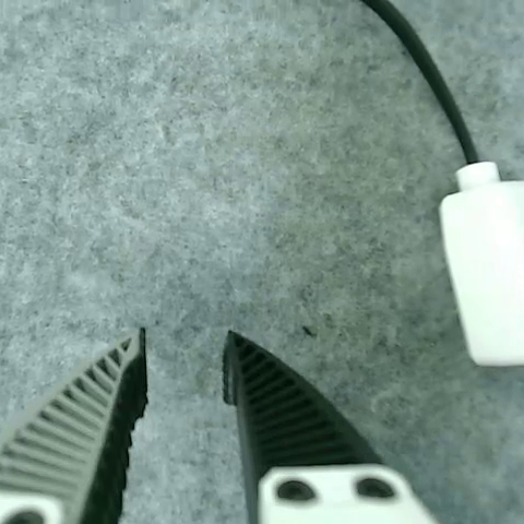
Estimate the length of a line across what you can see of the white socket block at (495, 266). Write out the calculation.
Real size ~ 5.7 cm
Edge pixels: (495, 164), (495, 365)
Apparent size = 365 - 164 = 201 px
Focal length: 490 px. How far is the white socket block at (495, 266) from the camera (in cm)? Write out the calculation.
Distance = focal length * real size / apparent size = 490 * 5.7 / 201 = 13.9 cm
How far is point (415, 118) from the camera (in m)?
0.159
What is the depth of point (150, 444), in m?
0.149
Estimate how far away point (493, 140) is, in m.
0.159
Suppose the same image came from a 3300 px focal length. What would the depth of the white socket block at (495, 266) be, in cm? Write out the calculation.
Distance = focal length * real size / apparent size = 3300 * 5.7 / 201 = 93.6 cm
